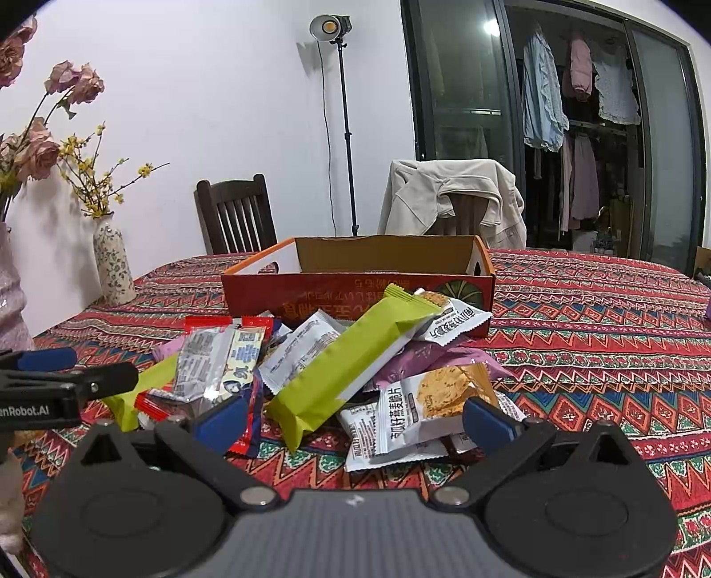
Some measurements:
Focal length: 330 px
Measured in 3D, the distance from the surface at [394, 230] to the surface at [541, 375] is 1035 millimeters.
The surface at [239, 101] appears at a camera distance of 1042 millimeters.
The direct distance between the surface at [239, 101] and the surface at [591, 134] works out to 3257 millimeters.
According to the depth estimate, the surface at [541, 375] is 265 millimeters from the camera.
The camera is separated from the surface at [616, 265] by 567 millimeters.
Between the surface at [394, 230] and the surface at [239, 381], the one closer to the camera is the surface at [239, 381].
